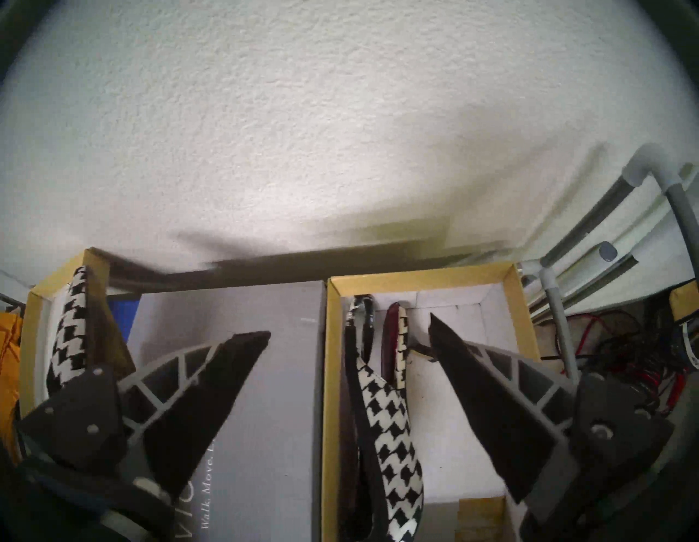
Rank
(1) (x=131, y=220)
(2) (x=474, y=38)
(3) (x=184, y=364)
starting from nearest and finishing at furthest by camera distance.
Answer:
(3) (x=184, y=364) < (2) (x=474, y=38) < (1) (x=131, y=220)

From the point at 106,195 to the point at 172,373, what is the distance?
0.20 meters

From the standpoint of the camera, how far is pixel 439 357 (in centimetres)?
10.2

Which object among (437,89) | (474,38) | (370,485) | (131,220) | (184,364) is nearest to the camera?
(184,364)

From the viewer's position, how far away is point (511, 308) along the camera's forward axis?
0.20 metres

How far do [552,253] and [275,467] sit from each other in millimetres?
292

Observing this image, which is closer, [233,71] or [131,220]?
[233,71]

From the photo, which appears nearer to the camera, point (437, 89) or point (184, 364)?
point (184, 364)

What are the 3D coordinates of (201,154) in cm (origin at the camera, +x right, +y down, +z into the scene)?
(-9.4, -7.3, 16.3)

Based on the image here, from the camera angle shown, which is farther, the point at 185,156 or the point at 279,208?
the point at 279,208

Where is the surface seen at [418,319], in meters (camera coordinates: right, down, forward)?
(0.077, 0.056, 0.277)

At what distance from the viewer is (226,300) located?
0.21 m

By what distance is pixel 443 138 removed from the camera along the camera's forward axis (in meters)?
0.16

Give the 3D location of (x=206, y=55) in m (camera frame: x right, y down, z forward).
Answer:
(-0.065, -0.098, 0.106)

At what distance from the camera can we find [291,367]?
0.17m

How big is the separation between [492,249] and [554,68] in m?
0.22

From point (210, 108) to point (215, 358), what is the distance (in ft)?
0.43

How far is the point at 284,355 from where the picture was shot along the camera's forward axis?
0.584ft

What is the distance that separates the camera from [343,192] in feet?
0.68

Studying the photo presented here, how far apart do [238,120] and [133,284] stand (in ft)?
1.17

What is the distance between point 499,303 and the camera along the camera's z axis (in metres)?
0.22

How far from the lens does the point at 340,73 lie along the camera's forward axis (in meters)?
0.12

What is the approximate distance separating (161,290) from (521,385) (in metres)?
0.47
